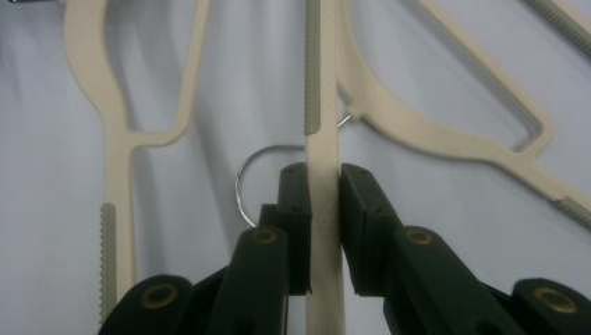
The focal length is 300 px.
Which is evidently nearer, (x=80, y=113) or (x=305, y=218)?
(x=305, y=218)

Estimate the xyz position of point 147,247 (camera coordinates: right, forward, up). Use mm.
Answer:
(-78, 159, -42)

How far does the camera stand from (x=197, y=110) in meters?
0.169

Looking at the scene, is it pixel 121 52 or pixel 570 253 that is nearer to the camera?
pixel 570 253

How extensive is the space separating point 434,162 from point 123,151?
0.167 metres

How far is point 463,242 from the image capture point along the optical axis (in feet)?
0.504

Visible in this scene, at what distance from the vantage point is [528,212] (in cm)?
15.4

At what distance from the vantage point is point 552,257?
151 mm

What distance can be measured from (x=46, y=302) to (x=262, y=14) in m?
0.195

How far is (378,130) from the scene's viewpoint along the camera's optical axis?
16.2 cm

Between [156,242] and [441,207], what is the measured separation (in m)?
0.150

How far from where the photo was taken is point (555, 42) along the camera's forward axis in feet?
0.547

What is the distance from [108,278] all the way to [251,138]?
3.99 inches

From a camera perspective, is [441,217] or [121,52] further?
[121,52]

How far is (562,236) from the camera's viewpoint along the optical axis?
15.2 cm

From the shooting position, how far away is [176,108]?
170 mm

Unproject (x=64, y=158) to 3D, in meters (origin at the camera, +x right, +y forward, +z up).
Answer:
(-0.129, 0.168, 0.005)
